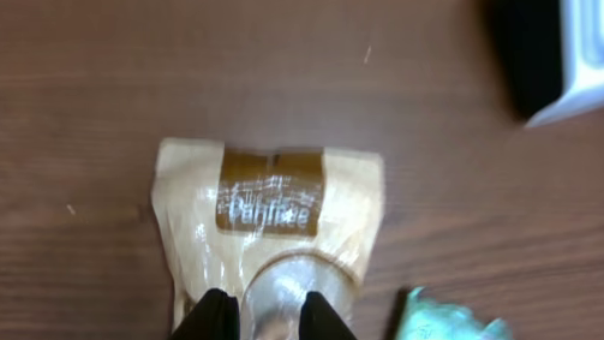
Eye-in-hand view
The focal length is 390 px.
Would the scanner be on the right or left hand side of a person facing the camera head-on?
Left
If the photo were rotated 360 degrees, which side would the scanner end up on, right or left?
Right
